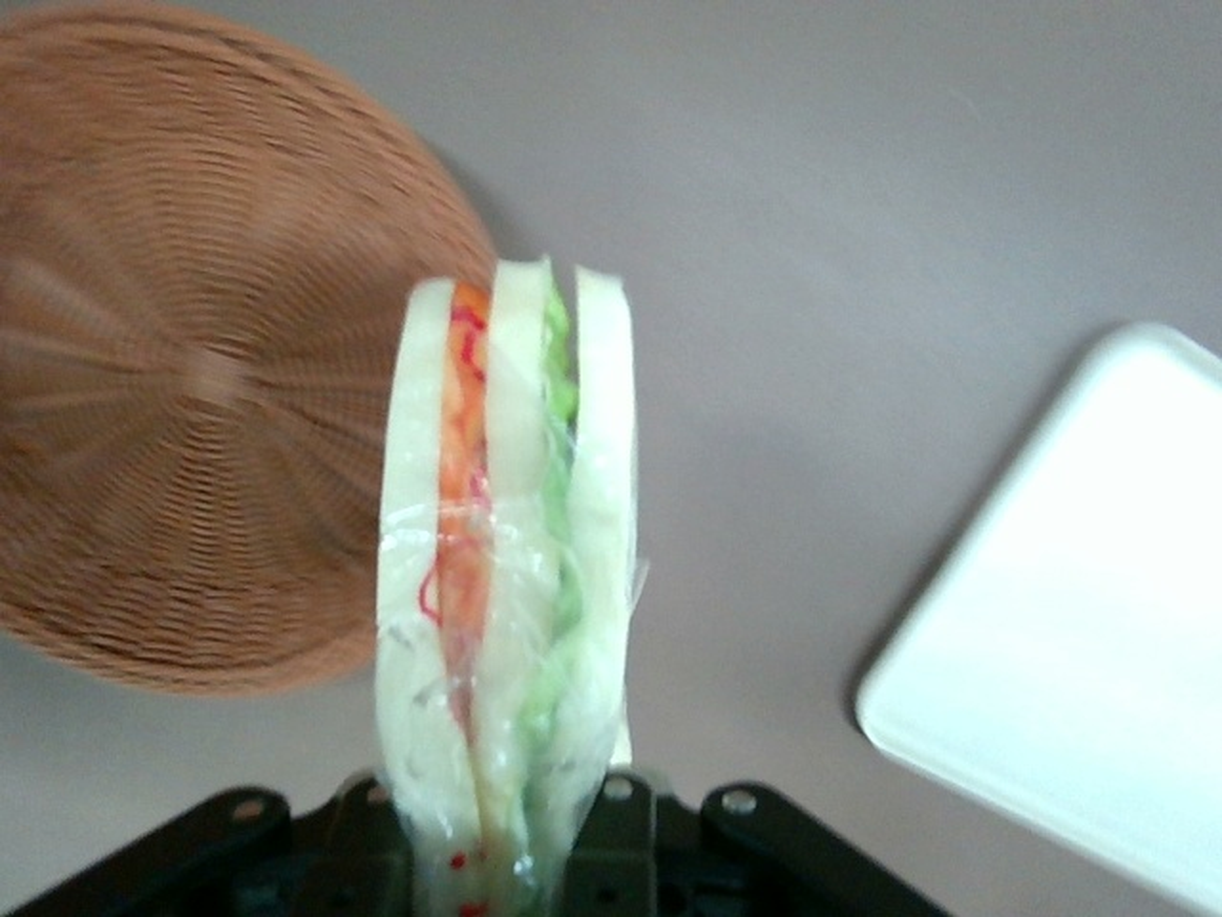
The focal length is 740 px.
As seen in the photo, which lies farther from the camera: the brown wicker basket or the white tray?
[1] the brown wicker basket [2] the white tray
2
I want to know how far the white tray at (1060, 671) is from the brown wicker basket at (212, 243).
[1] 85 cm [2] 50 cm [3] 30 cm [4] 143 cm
2
